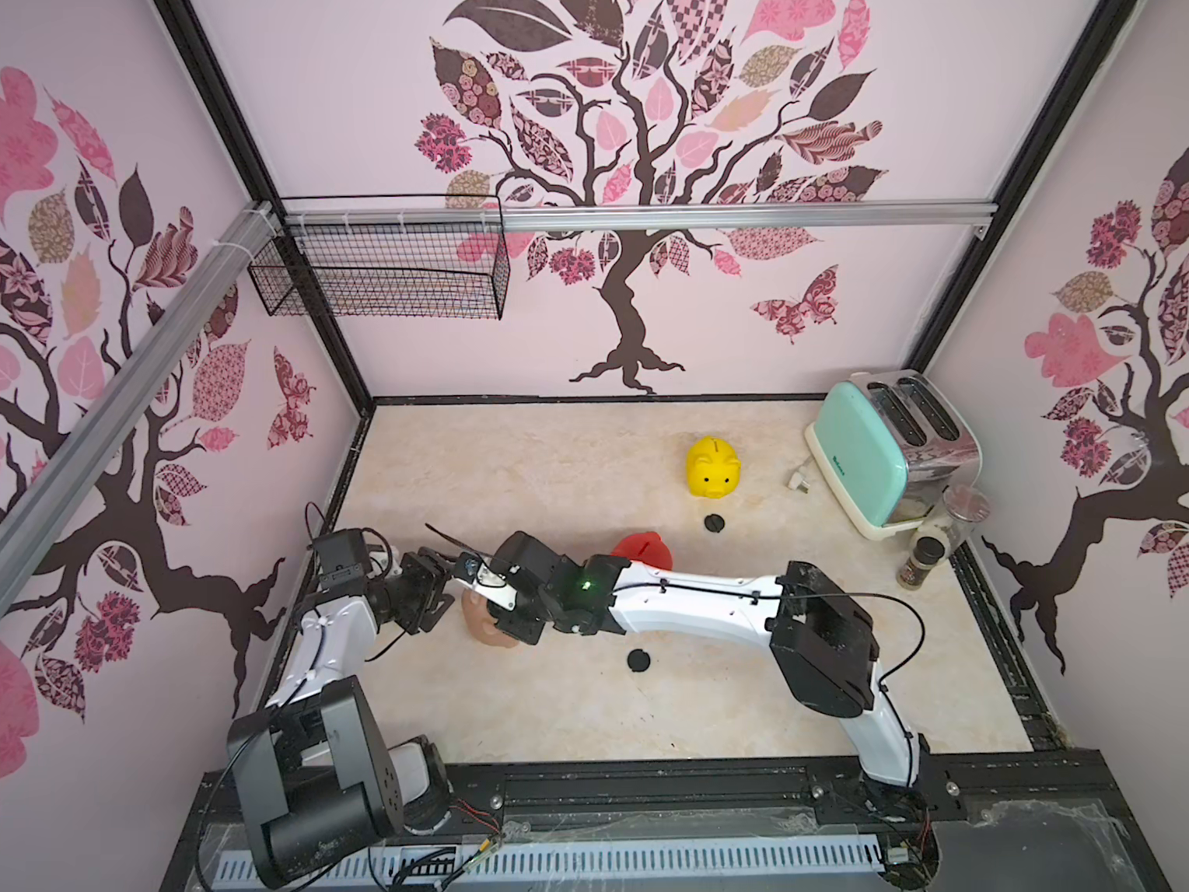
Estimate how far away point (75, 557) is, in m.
0.61
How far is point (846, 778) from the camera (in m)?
0.76
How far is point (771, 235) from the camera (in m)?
1.01
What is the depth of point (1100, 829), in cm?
73.1
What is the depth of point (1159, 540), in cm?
69.7
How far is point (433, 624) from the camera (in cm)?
80.7
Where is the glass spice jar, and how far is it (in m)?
(960, 508), 0.876 m
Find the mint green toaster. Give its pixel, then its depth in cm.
(887, 449), 92.2 cm
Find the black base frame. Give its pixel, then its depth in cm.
(998, 820), 73.6 cm
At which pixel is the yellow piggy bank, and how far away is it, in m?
(714, 471), 1.018 m
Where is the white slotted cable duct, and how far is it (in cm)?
(428, 863), 72.8 cm
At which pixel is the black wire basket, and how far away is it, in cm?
(462, 276), 84.3 cm
